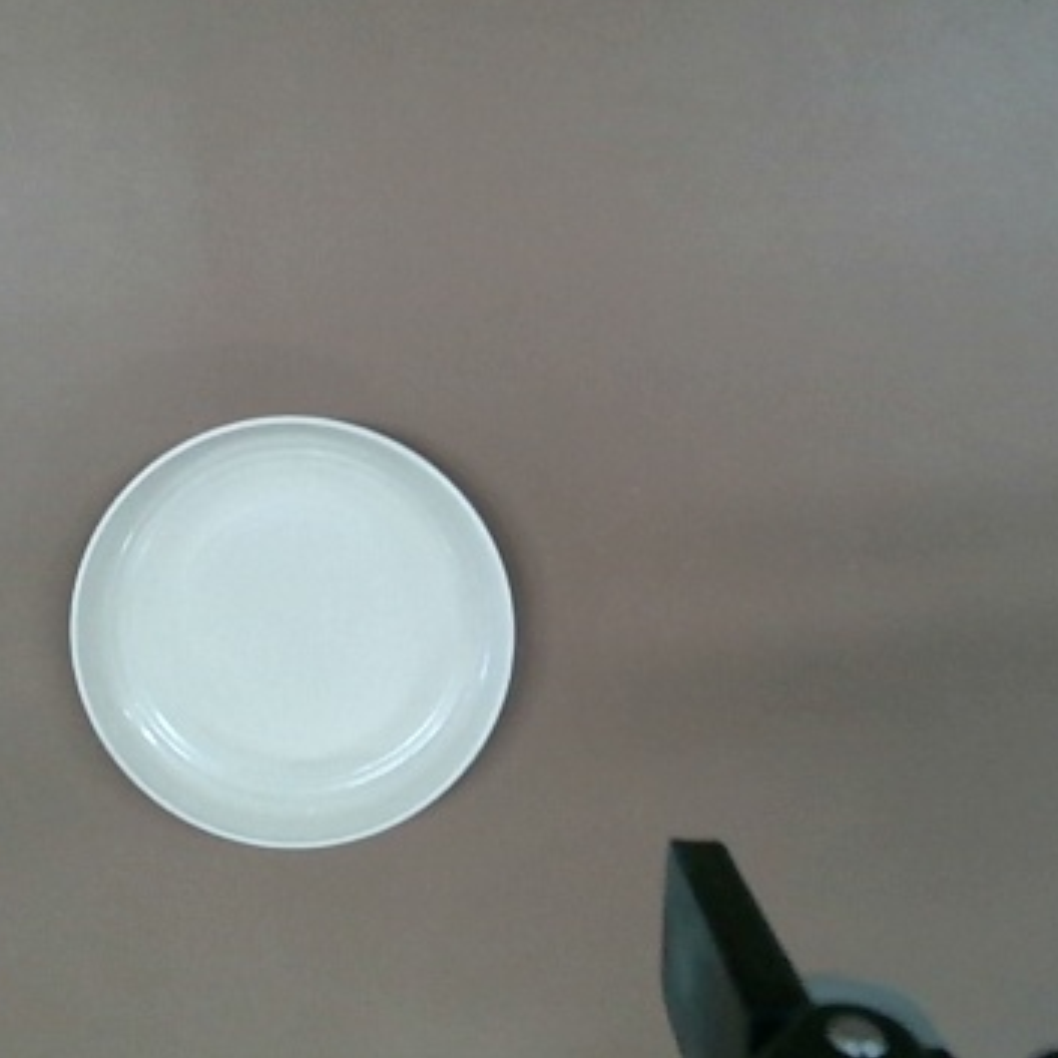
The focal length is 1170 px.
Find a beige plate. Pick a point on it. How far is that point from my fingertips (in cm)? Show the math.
Where the fingertips would meet: pixel (333, 866), depth ≈ 16.4 cm
Beige plate: pixel (296, 626), depth ≈ 54.0 cm
Forward = object depth − fingertip depth = 54.0 − 16.4 = 37.6 cm
Right of the fingertips ≈ -4.2 cm
Down from the fingertips ≈ 2.5 cm
Straight-line distance = √(forward² + right² + down²) = √(37.6² + (-4.2)² + 2.5²) = 37.9 cm
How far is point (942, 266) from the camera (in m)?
0.52
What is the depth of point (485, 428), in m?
0.53
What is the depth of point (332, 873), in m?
0.56
